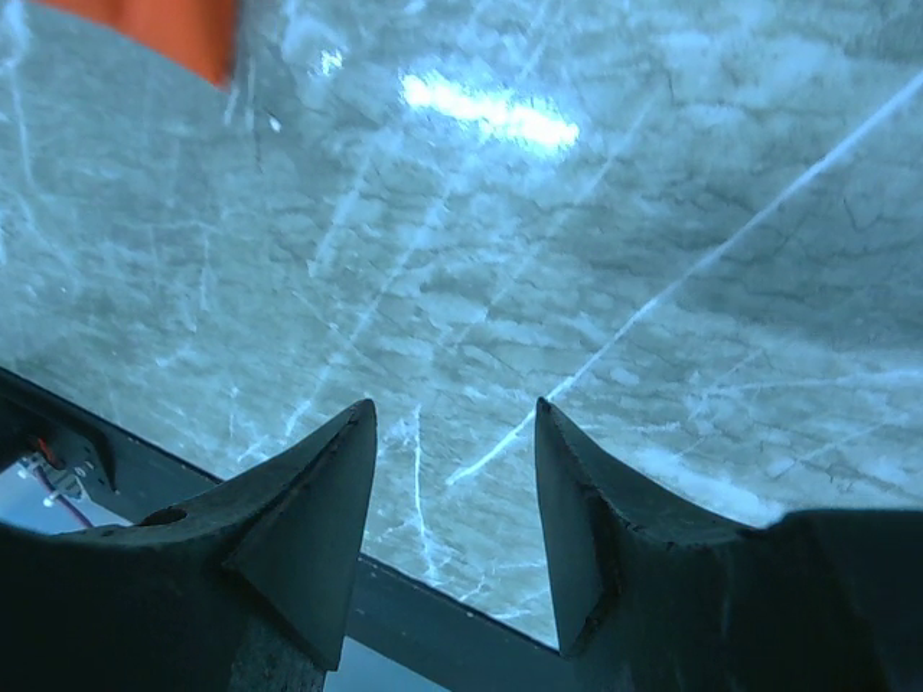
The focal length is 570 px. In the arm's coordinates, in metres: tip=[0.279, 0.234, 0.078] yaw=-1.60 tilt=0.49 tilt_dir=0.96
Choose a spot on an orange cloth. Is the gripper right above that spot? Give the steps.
Orange cloth: pixel (193, 32)
Spot straight below the gripper: (534, 298)
Offset right in the picture ~ -0.117 m
Offset up in the picture ~ 0.079 m
Picture right, in the arm's axes = (cos(yaw), sin(yaw)) = (cos(-1.60), sin(-1.60)) = (-0.029, -1.000)
Picture up, in the arm's axes = (-sin(yaw), cos(yaw)) = (1.000, -0.029)
Move = offset right * picture right + offset up * picture up = -0.117 * (-0.029, -1.000) + 0.079 * (1.000, -0.029) = (0.082, 0.115) m
Goal = tip + move = (0.279, 0.234) + (0.082, 0.115) = (0.361, 0.349) m
Distance to move = sqrt(0.082**2 + 0.115**2) = 0.141 m
Lined up (within 0.02 m)? 0.141 >= 0.02, so no
